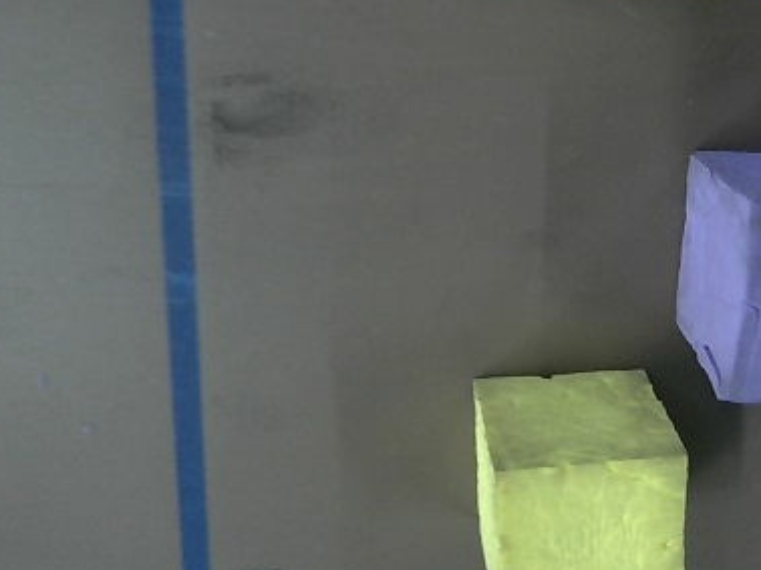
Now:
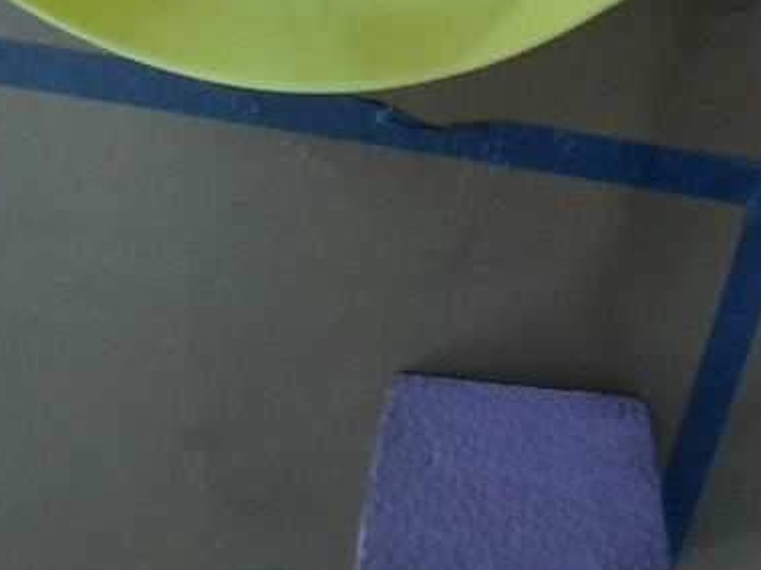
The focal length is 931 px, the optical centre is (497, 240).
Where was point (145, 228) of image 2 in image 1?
[511, 74]
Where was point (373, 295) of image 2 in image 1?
[664, 102]
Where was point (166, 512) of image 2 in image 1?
[513, 312]
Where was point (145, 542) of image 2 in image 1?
[496, 343]
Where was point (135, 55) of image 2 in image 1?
out of view
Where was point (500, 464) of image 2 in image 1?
out of view
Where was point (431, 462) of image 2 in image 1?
[747, 179]
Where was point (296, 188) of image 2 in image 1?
[614, 28]
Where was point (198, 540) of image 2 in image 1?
[536, 334]
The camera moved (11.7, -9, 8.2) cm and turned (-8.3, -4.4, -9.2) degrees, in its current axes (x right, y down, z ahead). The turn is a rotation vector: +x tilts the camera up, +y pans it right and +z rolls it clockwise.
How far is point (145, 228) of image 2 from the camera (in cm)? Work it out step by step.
Same point in image 1: (511, 74)
Lens distortion: small
With the camera's turn undone = (511, 74) rotated by (8.3, 4.4, 9.2) degrees = (623, -60)
Shift in x = 623 - 145 = 478 px
Pixels from centre = 623 - 497 = 126 px
Depth = (focal length * move right - pixels from centre * move ahead) / shift = (931 * 11.7 - 126 * 8.2) / 478 = (10892.7 - 1033.2) / 478 = 9859.5 / 478 = 20.6 cm
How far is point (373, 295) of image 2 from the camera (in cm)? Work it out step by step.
Same point in image 1: (664, 102)
Lens distortion: small
With the camera's turn undone = (664, 102) rotated by (8.3, 4.4, 9.2) degrees = (777, -7)
Shift in x = 777 - 373 = 404 px
Pixels from centre = 777 - 497 = 280 px
Depth = (focal length * move right - pixels from centre * move ahead) / shift = (931 * 11.7 - 280 * 8.2) / 404 = (10892.7 - 2296) / 404 = 8596.7 / 404 = 21.3 cm
